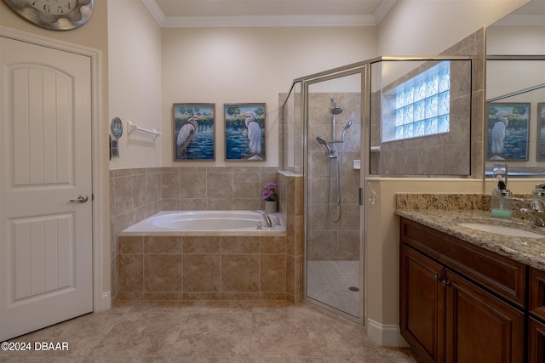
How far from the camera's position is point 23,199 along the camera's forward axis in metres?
1.97

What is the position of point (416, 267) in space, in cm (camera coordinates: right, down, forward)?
(85, 50, 166)

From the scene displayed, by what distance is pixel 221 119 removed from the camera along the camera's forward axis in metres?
3.63

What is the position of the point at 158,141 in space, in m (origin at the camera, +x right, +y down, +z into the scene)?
(-1.43, -0.50, 3.56)

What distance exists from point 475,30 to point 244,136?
247 centimetres

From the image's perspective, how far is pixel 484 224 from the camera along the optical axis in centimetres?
154

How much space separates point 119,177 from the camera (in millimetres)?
2531

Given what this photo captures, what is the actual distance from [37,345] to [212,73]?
10.3ft

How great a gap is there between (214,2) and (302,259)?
2963mm

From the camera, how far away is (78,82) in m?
2.18

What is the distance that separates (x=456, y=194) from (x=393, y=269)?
0.64 metres

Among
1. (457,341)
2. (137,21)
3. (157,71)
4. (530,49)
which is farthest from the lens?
(157,71)

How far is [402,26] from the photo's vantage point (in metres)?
2.91

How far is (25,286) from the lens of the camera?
199 centimetres

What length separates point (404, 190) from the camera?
6.16ft

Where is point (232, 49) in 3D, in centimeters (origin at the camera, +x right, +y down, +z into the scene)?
(-51, -168, 360)

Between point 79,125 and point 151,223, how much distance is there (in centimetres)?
118

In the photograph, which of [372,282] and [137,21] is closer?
[372,282]

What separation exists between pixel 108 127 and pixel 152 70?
130cm

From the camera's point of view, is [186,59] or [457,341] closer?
[457,341]

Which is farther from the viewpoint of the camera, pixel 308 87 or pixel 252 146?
pixel 252 146

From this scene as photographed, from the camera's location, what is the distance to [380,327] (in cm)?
191

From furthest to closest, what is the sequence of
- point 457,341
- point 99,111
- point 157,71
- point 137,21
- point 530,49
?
point 157,71 > point 137,21 > point 99,111 > point 530,49 > point 457,341
